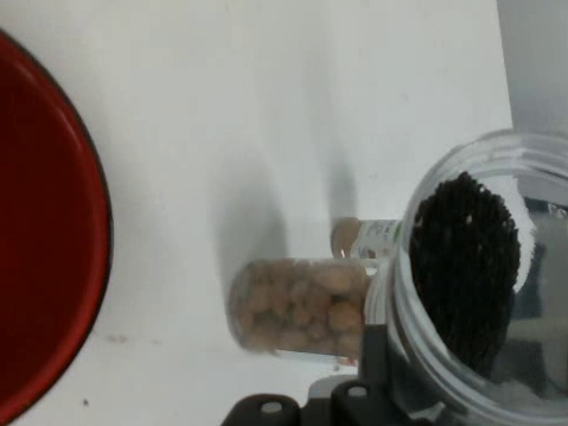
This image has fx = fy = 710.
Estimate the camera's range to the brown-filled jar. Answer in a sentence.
Its depth is about 41.6 centimeters.
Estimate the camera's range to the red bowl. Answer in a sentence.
Its depth is about 30.0 centimeters.
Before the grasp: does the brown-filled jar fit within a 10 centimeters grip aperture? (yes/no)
Yes
